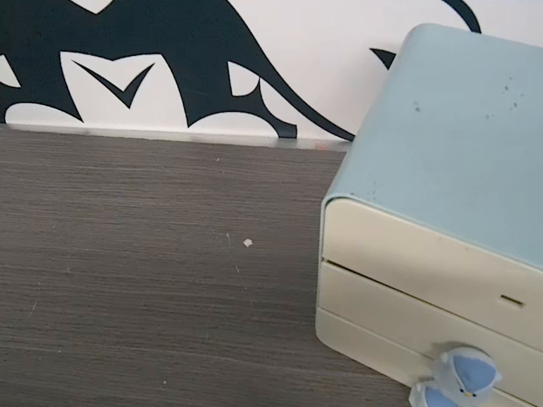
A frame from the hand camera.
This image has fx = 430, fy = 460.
Prompt: Does the surface at (485, 302) lie farther from the camera than the surface at (241, 371)?
Response: No

Prompt: how far away is the surface at (536, 293) from the camera in this shot
(Unit: cm) Round it. Leave out the unit.
Response: 17

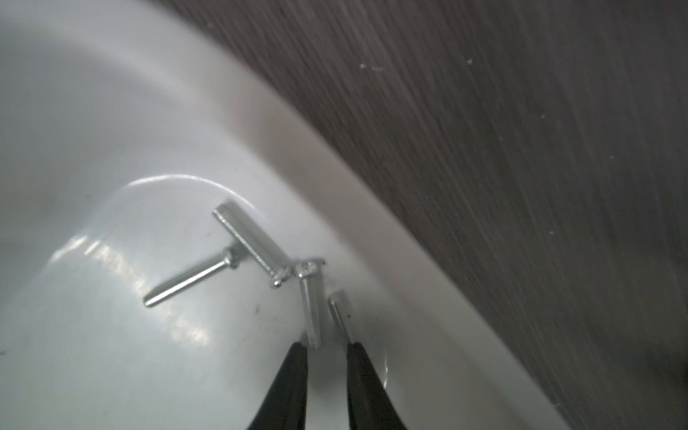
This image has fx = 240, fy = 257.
Prompt: how far away is the surface at (174, 142) from the camera in this shot
(Unit: cm) Round it. Leave out the unit.
Response: 8

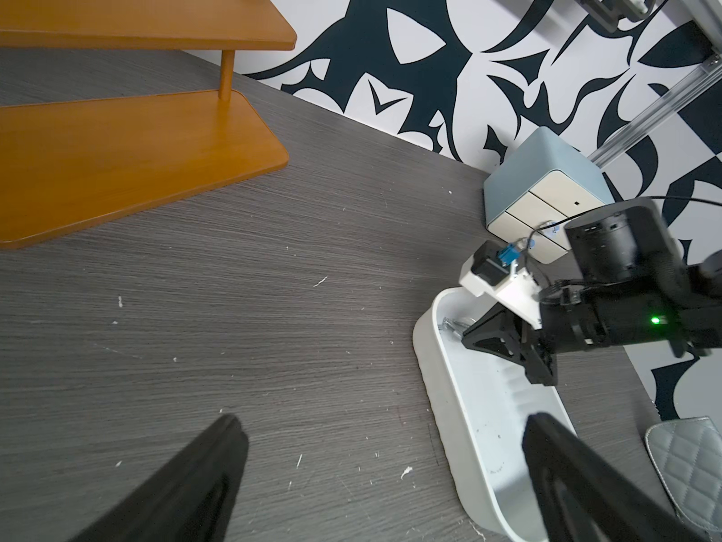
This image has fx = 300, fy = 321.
Prompt: how far away is the surface at (580, 63) from the camera in this shot
(Unit: cm) Round it. Leave out the unit.
Response: 57

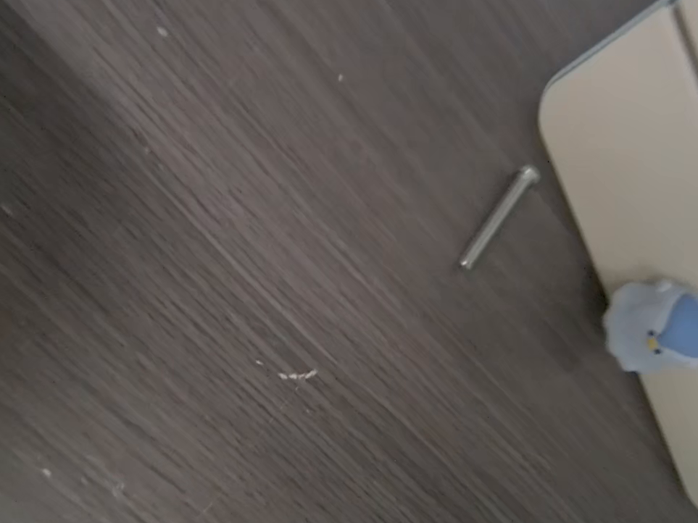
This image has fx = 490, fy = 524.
Prompt: how far away is the surface at (215, 514) from the camera in this shot
(Unit: cm) Round it. Leave out the unit.
Response: 13

